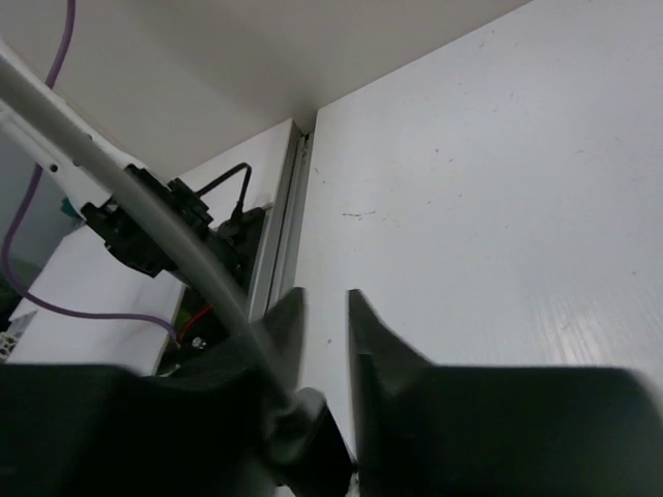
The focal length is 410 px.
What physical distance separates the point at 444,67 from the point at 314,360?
1.289 ft

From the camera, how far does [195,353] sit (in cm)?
39.6

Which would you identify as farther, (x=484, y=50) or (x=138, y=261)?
(x=484, y=50)

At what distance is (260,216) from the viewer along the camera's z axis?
49.8 centimetres

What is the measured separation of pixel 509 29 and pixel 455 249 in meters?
0.327

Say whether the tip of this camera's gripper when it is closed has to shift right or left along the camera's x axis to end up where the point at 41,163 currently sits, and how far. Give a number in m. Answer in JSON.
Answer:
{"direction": "left", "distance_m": 0.235}

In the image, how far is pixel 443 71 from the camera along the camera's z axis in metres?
0.501

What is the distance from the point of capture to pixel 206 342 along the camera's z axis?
0.400m

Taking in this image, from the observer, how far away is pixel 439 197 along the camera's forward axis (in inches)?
14.71

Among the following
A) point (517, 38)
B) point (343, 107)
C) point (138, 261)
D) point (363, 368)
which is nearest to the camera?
point (363, 368)

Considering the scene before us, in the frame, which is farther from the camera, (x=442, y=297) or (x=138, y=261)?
(x=138, y=261)

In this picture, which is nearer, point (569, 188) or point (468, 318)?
point (468, 318)

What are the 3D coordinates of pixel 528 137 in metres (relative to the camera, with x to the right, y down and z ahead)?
(0.169, -0.097, 0.363)

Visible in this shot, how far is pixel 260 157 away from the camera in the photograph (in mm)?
603

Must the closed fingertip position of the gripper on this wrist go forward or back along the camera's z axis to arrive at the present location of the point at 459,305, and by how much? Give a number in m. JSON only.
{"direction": "forward", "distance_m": 0.145}

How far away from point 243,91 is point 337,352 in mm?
440

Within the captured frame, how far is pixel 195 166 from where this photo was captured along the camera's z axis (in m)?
0.710

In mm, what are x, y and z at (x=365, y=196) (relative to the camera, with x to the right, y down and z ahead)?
(26, -52, 432)

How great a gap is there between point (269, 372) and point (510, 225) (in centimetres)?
28.3

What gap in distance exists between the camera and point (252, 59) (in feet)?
1.842

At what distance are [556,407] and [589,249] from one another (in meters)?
0.283

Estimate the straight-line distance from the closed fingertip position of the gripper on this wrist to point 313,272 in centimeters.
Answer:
24.9

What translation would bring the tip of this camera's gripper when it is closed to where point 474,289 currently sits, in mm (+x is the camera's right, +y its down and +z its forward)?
(104, 13, 147)

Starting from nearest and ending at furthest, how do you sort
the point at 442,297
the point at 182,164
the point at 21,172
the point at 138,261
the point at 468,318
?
the point at 468,318, the point at 442,297, the point at 138,261, the point at 182,164, the point at 21,172

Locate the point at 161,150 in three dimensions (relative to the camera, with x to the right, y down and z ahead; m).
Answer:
(-0.304, -0.161, 0.685)

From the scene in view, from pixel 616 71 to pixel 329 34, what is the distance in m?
0.339

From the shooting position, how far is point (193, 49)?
1.808ft
